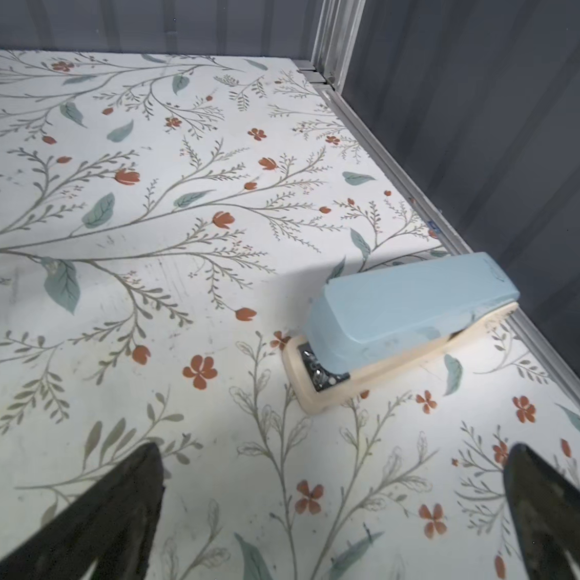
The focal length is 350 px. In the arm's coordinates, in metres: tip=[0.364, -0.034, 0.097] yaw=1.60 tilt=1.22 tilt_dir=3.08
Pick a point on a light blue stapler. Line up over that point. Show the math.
Light blue stapler: at (403, 311)
Going straight down, the gripper lands at: (292, 520)
Gap right in the picture ~ 0.037 m
Gap up in the picture ~ 0.070 m
Picture right, in the arm's axes = (cos(yaw), sin(yaw)) = (cos(1.60), sin(1.60)) = (-0.029, 1.000)
Picture up, in the arm's axes = (-sin(yaw), cos(yaw)) = (-1.000, -0.029)
Move = gap right * picture right + gap up * picture up = 0.037 * (-0.029, 1.000) + 0.070 * (-1.000, -0.029) = (-0.071, 0.035) m
New position = tip + move = (0.364, -0.034) + (-0.071, 0.035) = (0.293, 0.001) m
Distance to move = sqrt((-0.071)**2 + 0.035**2) = 0.079 m
Lined up to begin with (within 0.02 m)? 0.079 >= 0.02, so no
